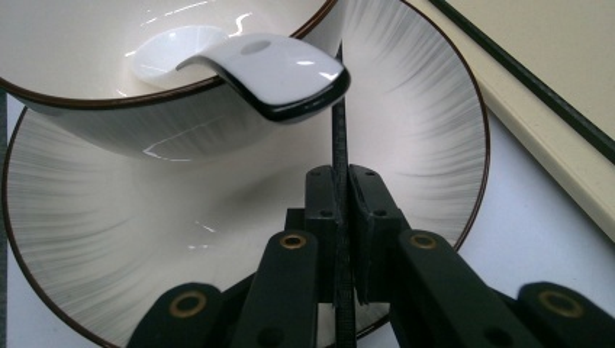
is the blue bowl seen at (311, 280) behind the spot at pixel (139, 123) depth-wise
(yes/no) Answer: I can't answer that: there isn't a blue bowl in the photo.
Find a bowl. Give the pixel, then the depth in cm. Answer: (109, 109), 7 centimetres
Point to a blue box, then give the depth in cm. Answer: This photo doesn't show any blue box.
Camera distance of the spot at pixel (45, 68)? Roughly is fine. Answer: around 10 centimetres
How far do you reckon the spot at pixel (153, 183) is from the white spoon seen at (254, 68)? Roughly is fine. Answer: around 10 centimetres
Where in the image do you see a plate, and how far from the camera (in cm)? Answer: (405, 137), 14 centimetres
